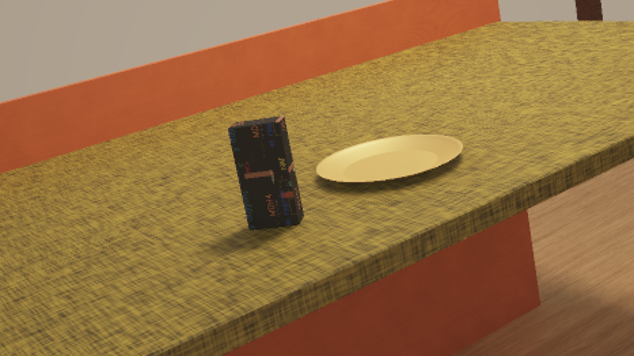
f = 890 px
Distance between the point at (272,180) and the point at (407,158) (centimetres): 24.2
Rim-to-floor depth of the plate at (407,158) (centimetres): 1.1
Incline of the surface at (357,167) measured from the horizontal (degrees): 1
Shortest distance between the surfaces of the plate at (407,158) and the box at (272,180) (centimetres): 7.9
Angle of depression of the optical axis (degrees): 17
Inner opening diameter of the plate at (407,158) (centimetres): 18.6
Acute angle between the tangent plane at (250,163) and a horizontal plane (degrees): 90
